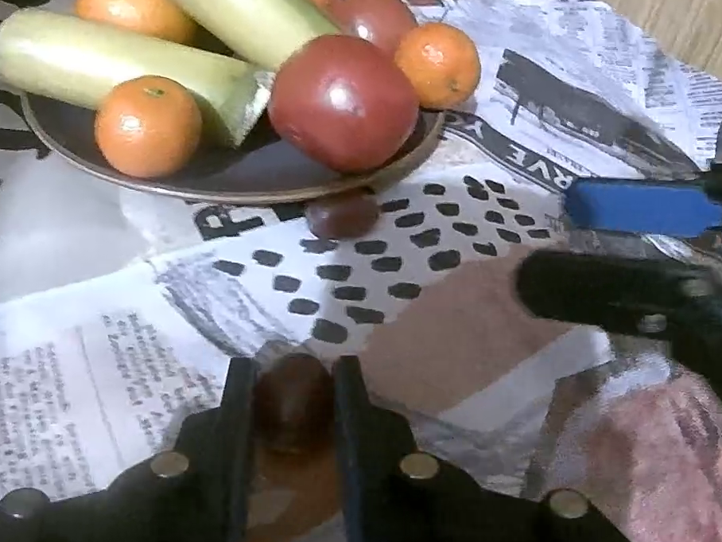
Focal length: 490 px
Q: Viewing this photo upside down, on which side of the small orange at (148, 123) does the small dark brown fruit at (294, 393) appear: left or right?
A: left
Q: To drag the small dark brown fruit at (294, 393) away from the small orange at (148, 123), should I pull it rightward in the picture?
A: yes
